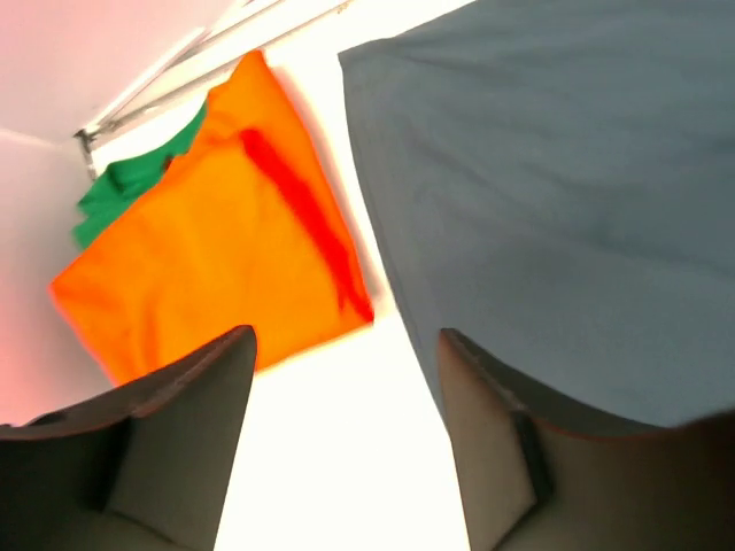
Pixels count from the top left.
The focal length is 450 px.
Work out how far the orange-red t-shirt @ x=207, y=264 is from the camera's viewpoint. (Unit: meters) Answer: about 0.342 m
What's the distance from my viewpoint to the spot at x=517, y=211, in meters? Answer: about 0.321 m
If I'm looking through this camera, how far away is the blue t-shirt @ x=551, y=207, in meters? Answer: about 0.312 m
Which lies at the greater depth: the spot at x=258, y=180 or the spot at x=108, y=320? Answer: the spot at x=108, y=320
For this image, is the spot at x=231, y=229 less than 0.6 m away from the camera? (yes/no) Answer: yes
